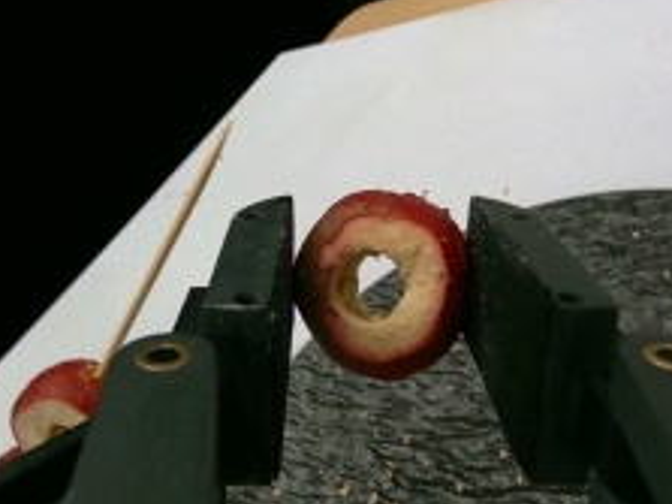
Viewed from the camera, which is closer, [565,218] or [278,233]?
[278,233]

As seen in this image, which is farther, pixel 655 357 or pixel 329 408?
pixel 329 408

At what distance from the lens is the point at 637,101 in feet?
0.873

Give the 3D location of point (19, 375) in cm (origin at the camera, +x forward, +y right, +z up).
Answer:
(43.9, -21.2, -8.3)

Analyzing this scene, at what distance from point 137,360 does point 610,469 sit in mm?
52

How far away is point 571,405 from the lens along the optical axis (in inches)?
3.00

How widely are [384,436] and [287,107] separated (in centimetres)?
35.3

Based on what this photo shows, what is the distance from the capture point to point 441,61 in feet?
1.324

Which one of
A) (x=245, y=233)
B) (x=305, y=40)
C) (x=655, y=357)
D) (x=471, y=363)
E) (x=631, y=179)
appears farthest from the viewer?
(x=305, y=40)

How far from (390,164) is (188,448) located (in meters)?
0.301

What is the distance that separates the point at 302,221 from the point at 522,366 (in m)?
0.283

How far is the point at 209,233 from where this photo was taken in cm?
42.5

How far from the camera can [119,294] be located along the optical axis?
443mm

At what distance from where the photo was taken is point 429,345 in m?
0.101

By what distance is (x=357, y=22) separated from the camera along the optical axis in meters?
0.598

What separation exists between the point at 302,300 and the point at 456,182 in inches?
8.16

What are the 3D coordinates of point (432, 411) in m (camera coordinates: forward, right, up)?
(0.204, 0.030, -0.049)

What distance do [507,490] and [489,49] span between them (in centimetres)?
27.4

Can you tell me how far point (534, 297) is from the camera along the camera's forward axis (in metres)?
0.079

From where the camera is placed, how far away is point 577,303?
0.075 m

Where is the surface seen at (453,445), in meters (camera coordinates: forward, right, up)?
(0.193, 0.034, -0.056)

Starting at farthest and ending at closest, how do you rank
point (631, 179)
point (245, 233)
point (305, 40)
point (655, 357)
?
point (305, 40) → point (631, 179) → point (245, 233) → point (655, 357)
